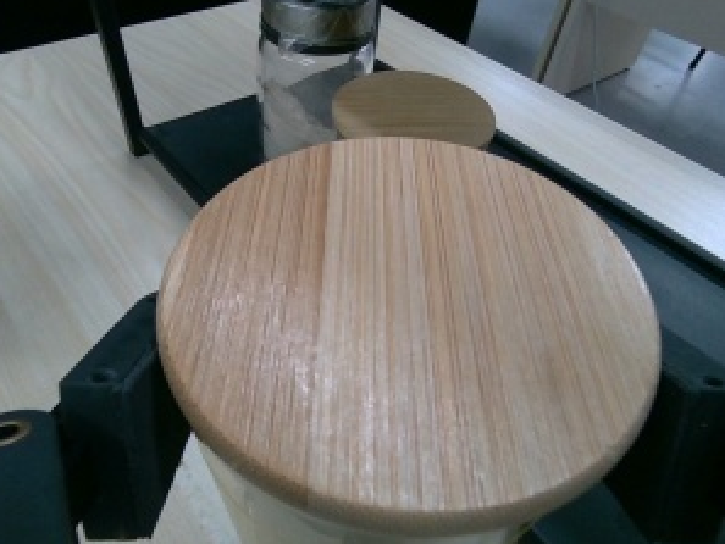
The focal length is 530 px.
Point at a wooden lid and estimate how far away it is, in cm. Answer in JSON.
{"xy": [408, 323], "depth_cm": 7.1}
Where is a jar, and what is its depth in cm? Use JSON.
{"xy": [318, 18], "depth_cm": 24.4}
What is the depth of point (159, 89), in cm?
41.7
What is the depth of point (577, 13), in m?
1.555
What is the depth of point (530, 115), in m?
0.421
